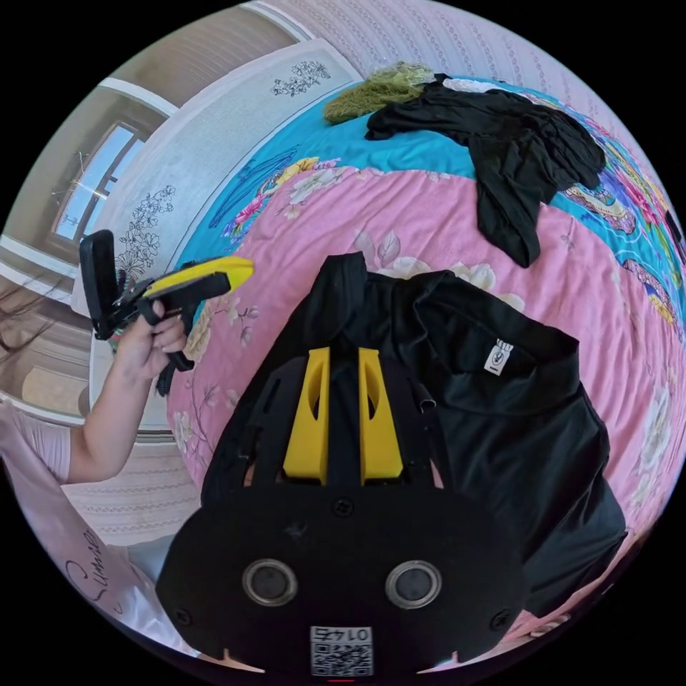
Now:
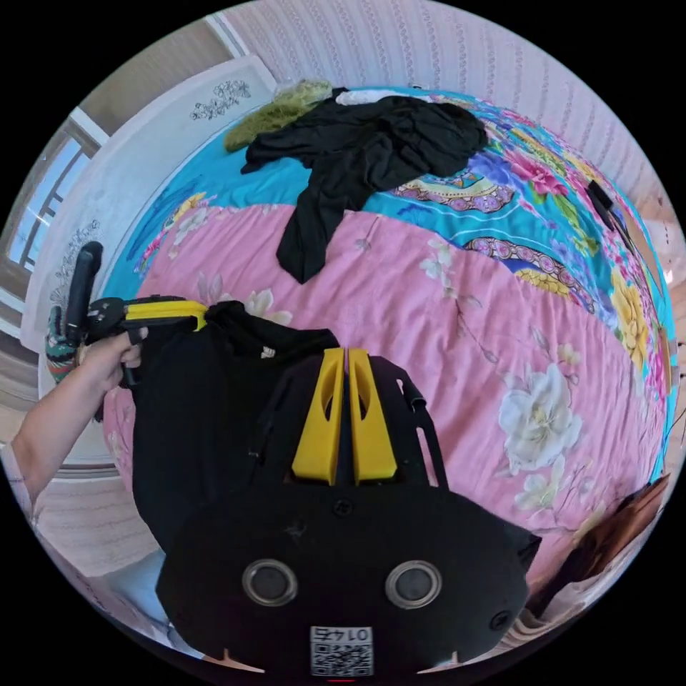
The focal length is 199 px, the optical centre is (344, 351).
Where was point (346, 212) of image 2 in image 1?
[542, 204]
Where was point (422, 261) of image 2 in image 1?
[611, 273]
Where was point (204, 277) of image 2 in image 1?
[366, 235]
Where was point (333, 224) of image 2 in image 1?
[534, 212]
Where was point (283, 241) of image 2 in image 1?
[481, 215]
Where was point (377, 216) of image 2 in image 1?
[570, 216]
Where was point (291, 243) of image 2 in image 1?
[494, 219]
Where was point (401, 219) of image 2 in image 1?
[585, 225]
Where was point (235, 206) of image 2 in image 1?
[378, 169]
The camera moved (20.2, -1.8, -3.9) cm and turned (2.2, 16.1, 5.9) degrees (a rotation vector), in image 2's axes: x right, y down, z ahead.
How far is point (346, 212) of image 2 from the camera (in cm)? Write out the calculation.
In image 1: (542, 204)
Lens distortion: too large to triangulate
Depth ≈ 26.2 cm
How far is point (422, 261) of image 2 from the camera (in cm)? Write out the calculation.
In image 1: (611, 273)
Lens distortion: too large to triangulate
Depth ≈ 22.7 cm
